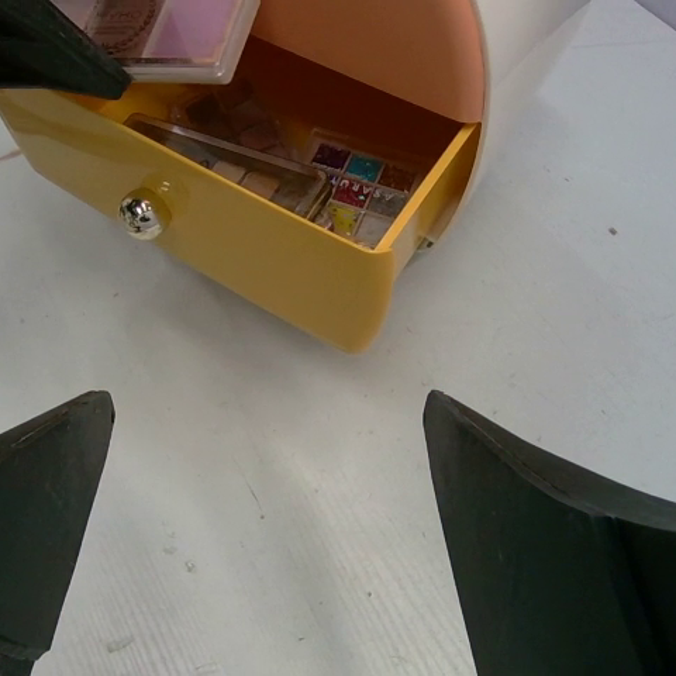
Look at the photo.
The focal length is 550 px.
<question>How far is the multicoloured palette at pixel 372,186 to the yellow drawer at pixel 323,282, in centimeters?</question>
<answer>approx 10 cm</answer>
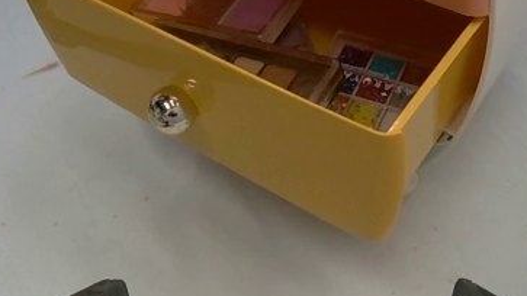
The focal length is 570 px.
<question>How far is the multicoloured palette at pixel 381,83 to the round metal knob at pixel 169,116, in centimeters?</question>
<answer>approx 12 cm</answer>
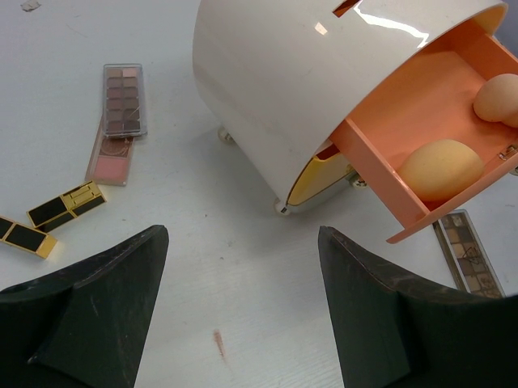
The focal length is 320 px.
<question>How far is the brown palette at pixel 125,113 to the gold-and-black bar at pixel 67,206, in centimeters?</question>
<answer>approx 14 cm</answer>
